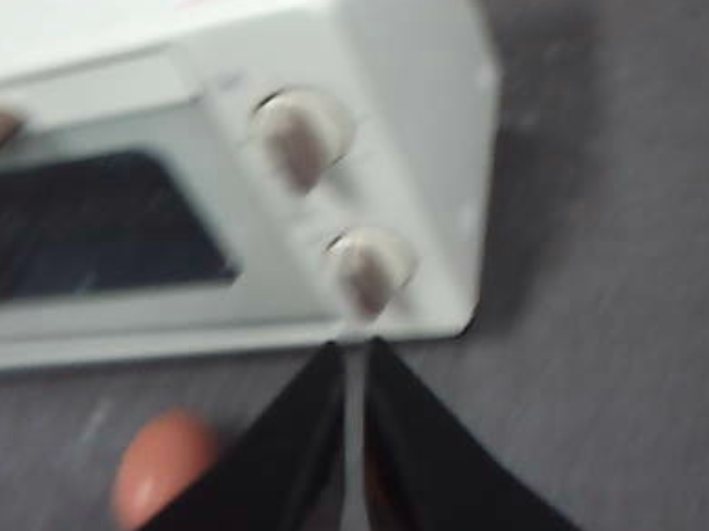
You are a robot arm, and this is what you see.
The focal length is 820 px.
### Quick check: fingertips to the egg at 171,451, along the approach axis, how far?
19.0 cm

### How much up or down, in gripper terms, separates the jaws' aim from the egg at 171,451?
down by 17.7 cm

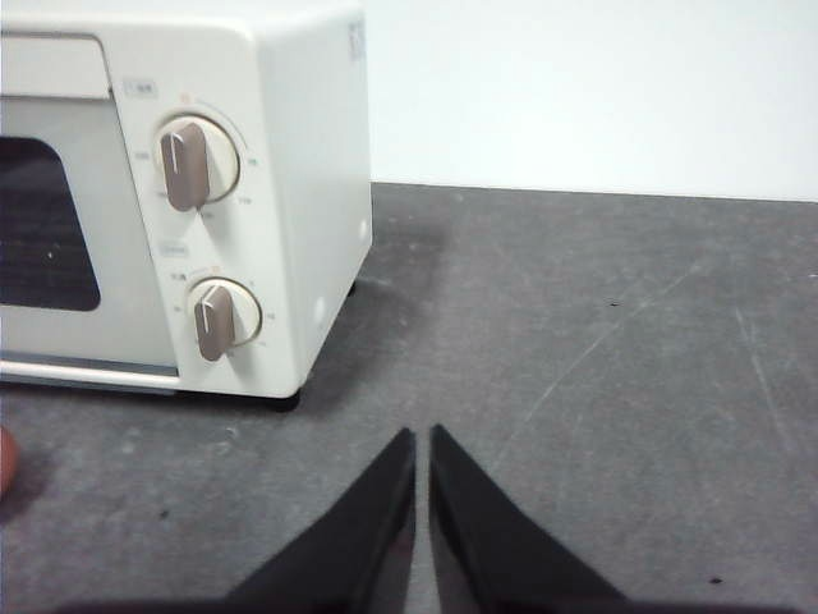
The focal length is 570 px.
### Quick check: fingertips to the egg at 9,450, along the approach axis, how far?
12.3 cm

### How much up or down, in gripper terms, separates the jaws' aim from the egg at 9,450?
down by 8.9 cm

